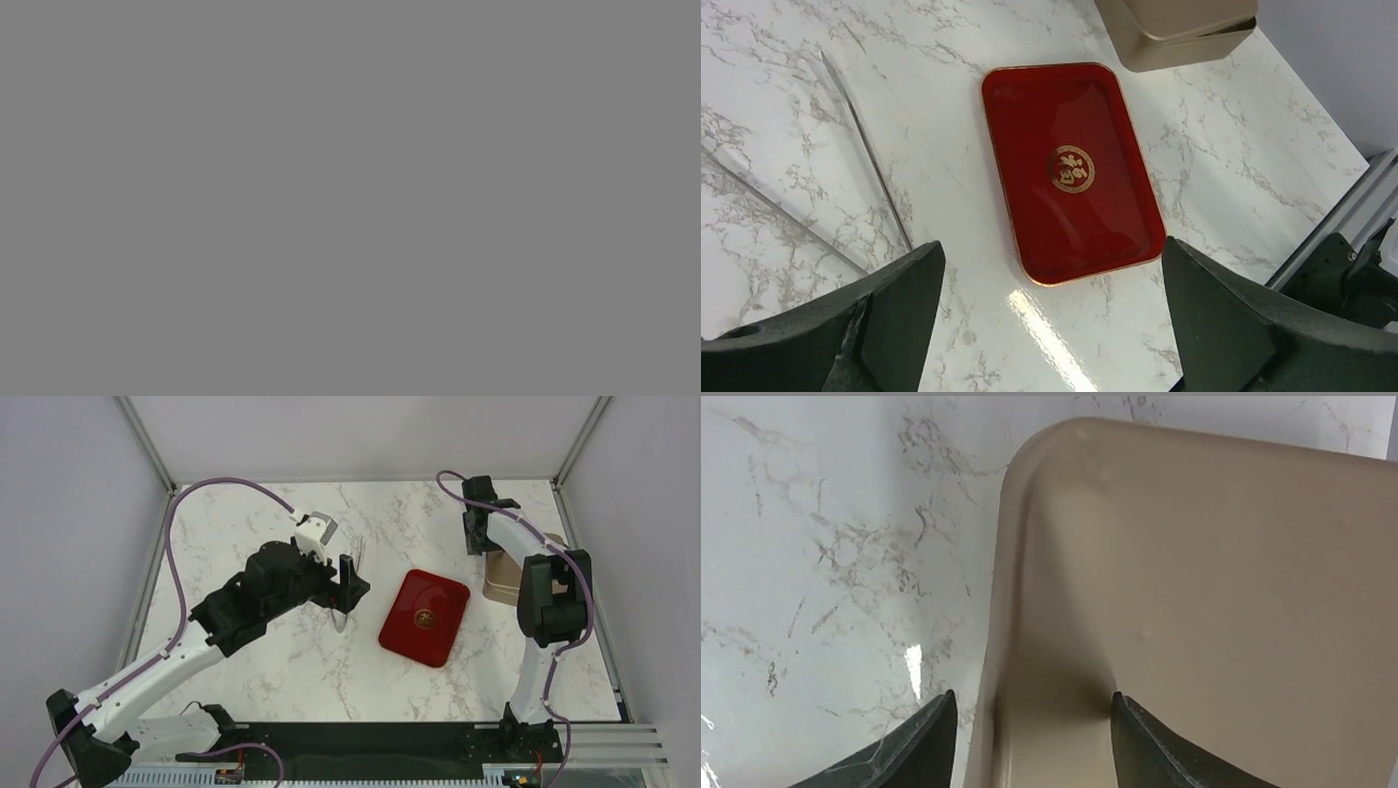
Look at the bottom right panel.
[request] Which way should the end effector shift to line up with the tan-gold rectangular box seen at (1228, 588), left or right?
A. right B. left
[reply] A.
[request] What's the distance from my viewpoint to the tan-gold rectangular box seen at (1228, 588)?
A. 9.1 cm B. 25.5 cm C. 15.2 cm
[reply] C.
